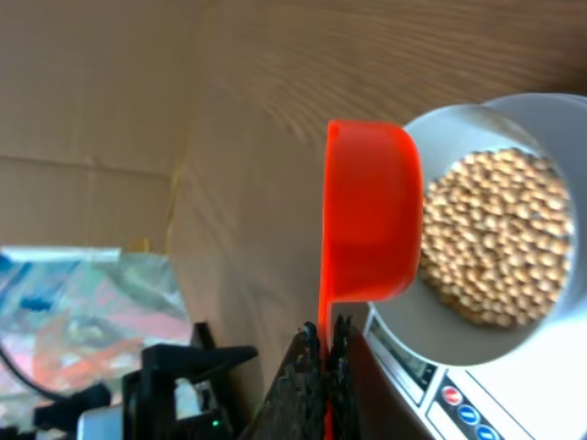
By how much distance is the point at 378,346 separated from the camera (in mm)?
309

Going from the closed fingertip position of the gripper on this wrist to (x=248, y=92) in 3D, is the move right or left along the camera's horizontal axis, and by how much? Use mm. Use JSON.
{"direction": "left", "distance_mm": 73}

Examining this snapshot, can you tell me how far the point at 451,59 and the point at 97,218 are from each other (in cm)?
86.1

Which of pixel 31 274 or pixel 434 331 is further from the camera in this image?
pixel 31 274

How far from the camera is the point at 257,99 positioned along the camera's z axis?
22.88 inches

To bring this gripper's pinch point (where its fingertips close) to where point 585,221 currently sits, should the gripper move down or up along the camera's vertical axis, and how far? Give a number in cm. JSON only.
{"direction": "up", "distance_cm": 3.4}

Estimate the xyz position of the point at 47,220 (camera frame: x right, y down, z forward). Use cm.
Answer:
(-53.1, 0.1, 88.5)

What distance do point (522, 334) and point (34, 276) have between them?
3.392 ft

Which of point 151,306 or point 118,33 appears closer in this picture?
point 118,33

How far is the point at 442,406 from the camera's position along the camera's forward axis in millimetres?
252

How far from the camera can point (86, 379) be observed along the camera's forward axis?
112.9 centimetres

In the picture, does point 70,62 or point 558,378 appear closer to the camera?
point 558,378

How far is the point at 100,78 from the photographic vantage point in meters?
0.797

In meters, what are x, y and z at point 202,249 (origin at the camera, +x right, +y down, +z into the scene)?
(-0.171, 0.056, 0.763)

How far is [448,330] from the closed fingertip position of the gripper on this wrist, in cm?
13.3

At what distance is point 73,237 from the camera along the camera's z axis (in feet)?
3.038

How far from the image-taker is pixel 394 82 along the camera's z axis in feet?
1.097

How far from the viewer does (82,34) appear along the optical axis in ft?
2.464

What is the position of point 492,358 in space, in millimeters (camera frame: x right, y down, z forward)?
(81, 57, 157)

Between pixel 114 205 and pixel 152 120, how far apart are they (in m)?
0.218

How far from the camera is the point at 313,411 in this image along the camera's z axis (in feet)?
0.215

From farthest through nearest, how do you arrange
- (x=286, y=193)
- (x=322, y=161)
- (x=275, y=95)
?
(x=275, y=95)
(x=286, y=193)
(x=322, y=161)

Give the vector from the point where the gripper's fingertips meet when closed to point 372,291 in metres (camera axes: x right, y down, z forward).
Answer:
(0.015, -0.016, 0.005)

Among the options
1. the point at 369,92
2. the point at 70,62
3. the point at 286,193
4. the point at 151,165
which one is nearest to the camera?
the point at 369,92

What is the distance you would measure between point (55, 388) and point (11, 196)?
1.871ft

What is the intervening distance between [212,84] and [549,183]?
70.0cm

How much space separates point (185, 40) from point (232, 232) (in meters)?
0.451
